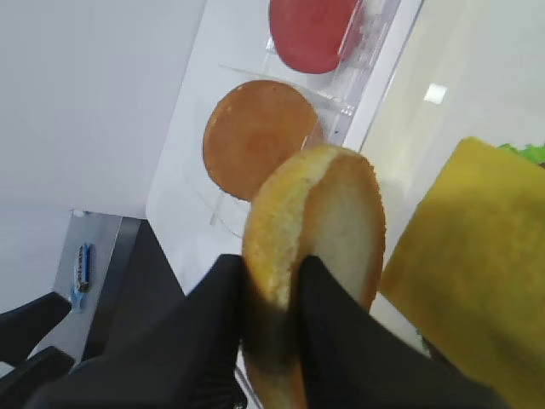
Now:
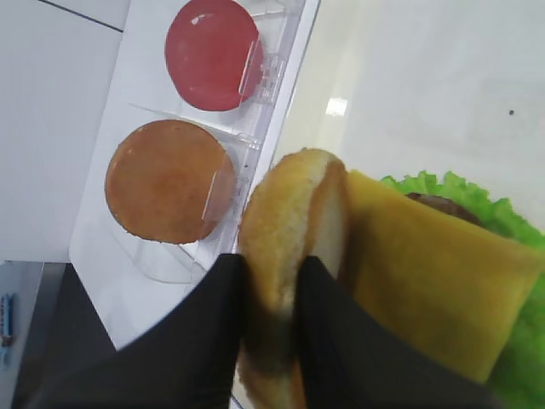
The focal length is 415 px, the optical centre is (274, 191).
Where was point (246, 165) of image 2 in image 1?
[336, 131]
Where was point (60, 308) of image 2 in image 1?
[134, 262]
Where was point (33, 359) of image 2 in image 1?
[107, 306]
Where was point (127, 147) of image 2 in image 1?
[226, 105]
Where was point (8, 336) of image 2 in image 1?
[85, 282]
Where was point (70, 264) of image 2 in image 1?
[146, 221]
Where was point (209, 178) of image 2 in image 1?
[299, 141]
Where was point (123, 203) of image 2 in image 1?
[218, 160]
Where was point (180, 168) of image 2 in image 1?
[273, 129]
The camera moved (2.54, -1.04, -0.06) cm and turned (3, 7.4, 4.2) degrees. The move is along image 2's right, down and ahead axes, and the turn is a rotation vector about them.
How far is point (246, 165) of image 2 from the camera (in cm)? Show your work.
In image 1: (336, 131)
Lens distortion: small
With the camera's turn undone = (336, 131) rotated by (-3, -7.4, -4.2) degrees = (278, 151)
Disparity in x = 278 - 246 = 32 px
Pixels from centre = 278 - 274 = 4 px
Depth = (focal length * move right - pixels from centre * move ahead) / disparity = (415 * 2.54 - 4 * (-0.06)) / 32 = (1054.1 - (-0.24)) / 32 = 1054.34 / 32 = 32.9 cm
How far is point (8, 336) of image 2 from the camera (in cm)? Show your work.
In image 1: (85, 282)
Lens distortion: small
With the camera's turn undone = (85, 282) rotated by (-3, -7.4, -4.2) degrees = (21, 329)
Disparity in x = 21 - 8 = 13 px
Pixels from centre = 21 - 274 = -253 px
Depth = (focal length * move right - pixels from centre * move ahead) / disparity = (415 * 2.54 - (-253) * (-0.06)) / 13 = (1054.1 - 15.18) / 13 = 1038.92 / 13 = 79.9 cm
